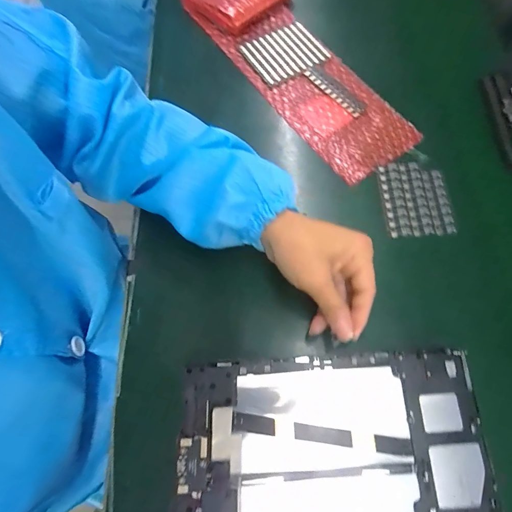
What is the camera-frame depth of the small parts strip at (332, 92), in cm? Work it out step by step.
Edges: (308, 69), (363, 113)
Real size parallel to the image plane ≈ 9.0 cm
Size in pixels = √((363 - 308)² + (113 - 69)²) = 70 px
Focal length ≈ 320 px
Distance from the camera = focal length · real size / size in pixels = 320 · 9.0 / 70 = 41.1 cm
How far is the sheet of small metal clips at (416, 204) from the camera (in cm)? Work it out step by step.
Edges: (406, 159), (424, 237)
Real size parallel to the image plane ≈ 8.9 cm
Size in pixels = √((424 - 406)² + (237 - 159)²) = 80 px
Distance from the camera = focal length · real size / size in pixels = 320 · 8.9 / 80 = 35.6 cm
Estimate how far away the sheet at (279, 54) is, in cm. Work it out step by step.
Edges: (251, 68), (318, 40)
Real size parallel to the image plane ≈ 9.9 cm
Size in pixels = √((318 - 251)² + (68 - 40)²) = 73 px
Distance from the camera = focal length · real size / size in pixels = 320 · 9.9 / 73 = 43.4 cm
